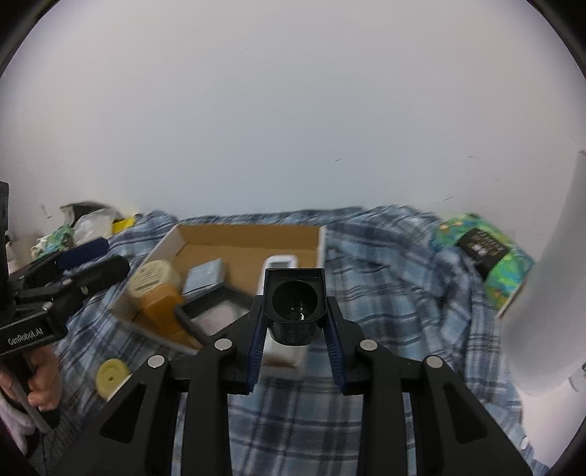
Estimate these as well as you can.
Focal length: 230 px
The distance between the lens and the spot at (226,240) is 33 centimetres.
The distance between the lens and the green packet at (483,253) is 18 centimetres.
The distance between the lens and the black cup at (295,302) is 12 centimetres.
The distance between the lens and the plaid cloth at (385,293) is 23 centimetres.
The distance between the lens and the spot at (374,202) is 37 centimetres.
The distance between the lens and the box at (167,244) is 31 centimetres.
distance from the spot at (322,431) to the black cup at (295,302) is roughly 12 centimetres
